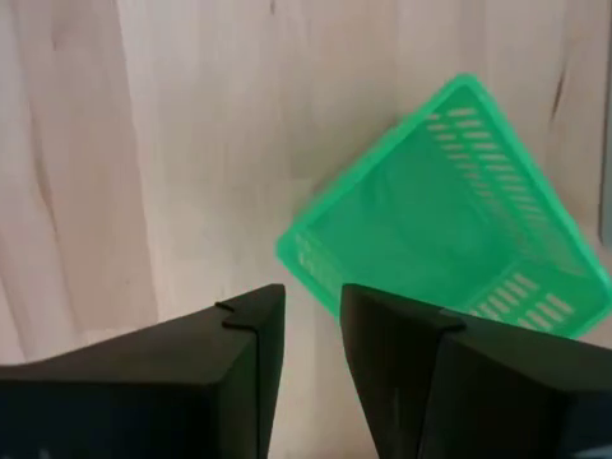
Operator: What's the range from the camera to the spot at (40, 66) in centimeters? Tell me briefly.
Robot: The spot at (40, 66) is at a depth of 19.2 cm.
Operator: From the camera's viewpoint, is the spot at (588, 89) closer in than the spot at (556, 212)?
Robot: nope
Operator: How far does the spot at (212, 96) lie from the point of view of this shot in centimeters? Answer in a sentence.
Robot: The camera's distance to the spot at (212, 96) comes out to 20.9 cm.
